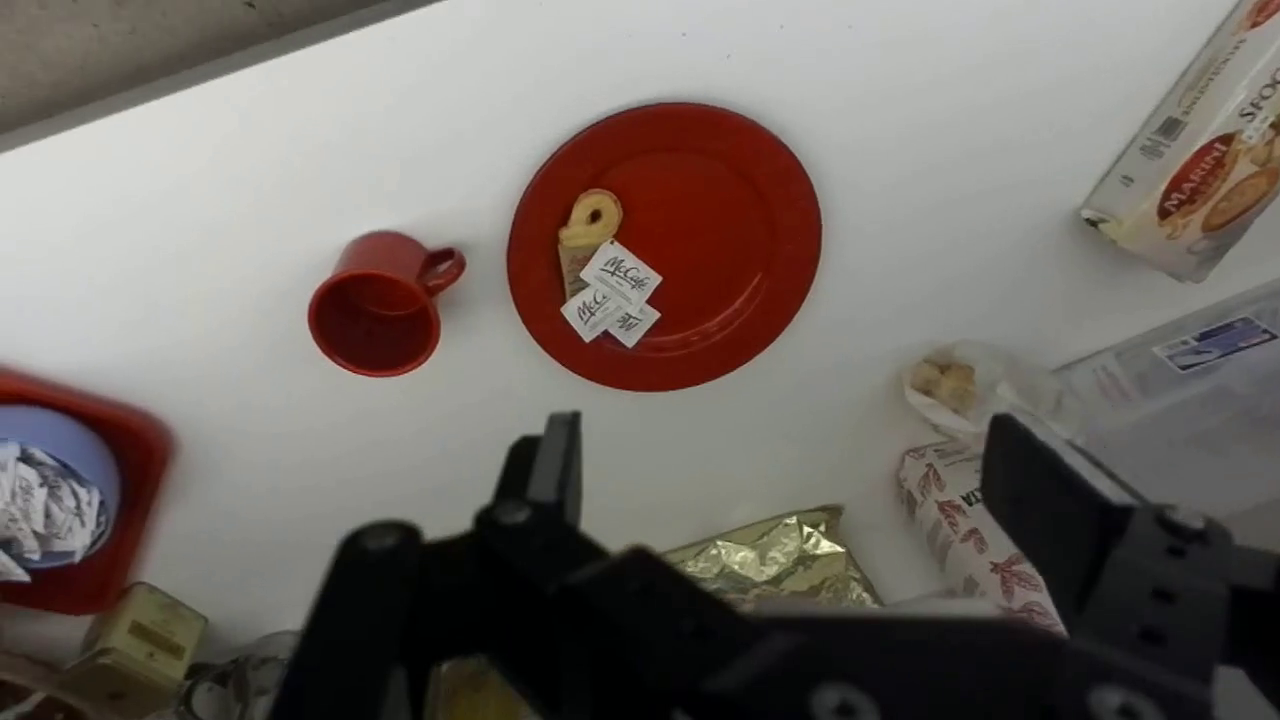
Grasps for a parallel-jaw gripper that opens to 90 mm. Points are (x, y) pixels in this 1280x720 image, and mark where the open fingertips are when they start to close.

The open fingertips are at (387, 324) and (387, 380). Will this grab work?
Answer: Yes

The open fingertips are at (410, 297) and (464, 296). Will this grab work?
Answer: Yes

